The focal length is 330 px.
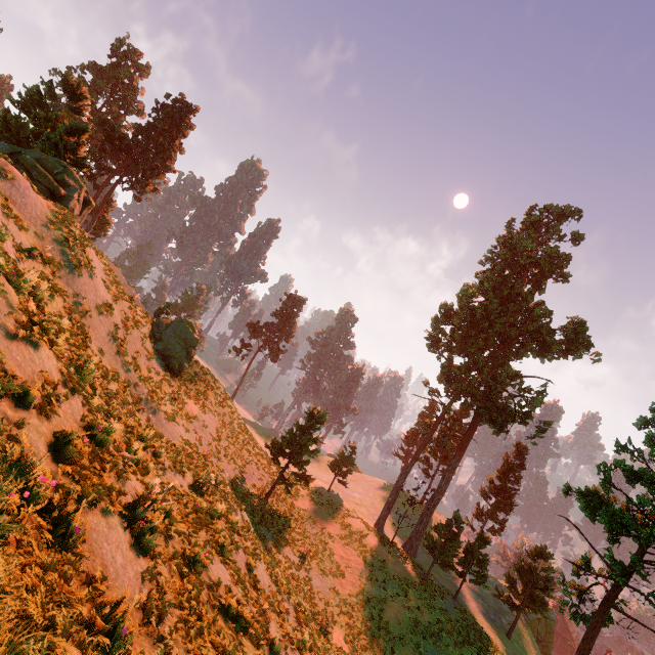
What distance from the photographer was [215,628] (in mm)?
6449

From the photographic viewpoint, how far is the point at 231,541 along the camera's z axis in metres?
10.8

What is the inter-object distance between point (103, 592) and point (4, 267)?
5.42 m

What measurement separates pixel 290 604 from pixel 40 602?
1210cm

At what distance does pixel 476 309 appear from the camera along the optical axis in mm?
32469

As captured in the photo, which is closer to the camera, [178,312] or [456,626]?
[456,626]

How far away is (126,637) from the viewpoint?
3891 millimetres

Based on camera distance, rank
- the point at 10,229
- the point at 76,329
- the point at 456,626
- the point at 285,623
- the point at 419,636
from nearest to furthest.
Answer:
the point at 285,623 < the point at 10,229 < the point at 76,329 < the point at 419,636 < the point at 456,626

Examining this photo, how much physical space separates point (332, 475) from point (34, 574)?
58240 mm

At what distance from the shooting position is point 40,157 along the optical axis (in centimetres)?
1783

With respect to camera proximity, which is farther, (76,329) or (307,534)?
(307,534)

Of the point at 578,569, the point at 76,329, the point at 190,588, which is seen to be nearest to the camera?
the point at 190,588

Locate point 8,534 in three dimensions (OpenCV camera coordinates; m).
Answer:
(-3.25, 2.12, 3.34)

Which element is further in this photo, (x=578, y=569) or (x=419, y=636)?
(x=419, y=636)

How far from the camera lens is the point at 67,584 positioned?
374cm

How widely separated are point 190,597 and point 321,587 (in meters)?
19.1

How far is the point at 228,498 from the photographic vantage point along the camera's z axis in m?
14.0

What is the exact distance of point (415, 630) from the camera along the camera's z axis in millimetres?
21797

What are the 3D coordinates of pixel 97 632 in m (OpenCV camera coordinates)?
(-2.63, 3.50, 3.75)

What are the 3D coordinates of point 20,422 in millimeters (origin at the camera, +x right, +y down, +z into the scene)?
(-4212, 1301, 4500)

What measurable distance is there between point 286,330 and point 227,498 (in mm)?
47245

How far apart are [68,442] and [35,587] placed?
2.63 meters

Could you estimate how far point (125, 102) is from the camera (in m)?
52.6
